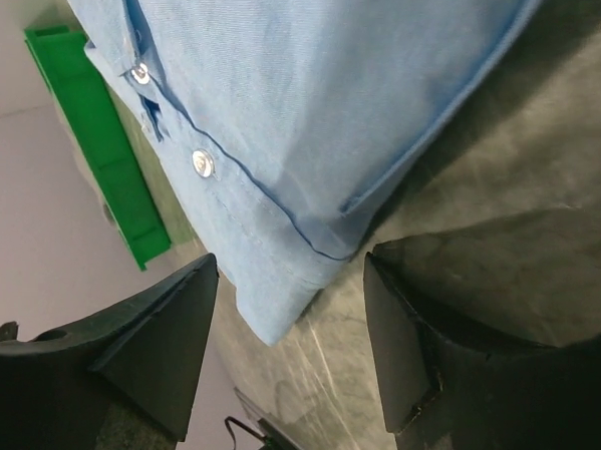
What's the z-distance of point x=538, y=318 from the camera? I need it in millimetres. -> 97 millimetres.
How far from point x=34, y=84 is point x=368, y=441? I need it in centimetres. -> 86.2 centimetres.
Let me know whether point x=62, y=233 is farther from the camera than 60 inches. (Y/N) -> N.
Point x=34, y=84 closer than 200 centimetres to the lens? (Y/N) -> Y.
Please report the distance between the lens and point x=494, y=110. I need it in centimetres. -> 8.3 centimetres.
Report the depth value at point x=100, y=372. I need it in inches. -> 2.6 inches.
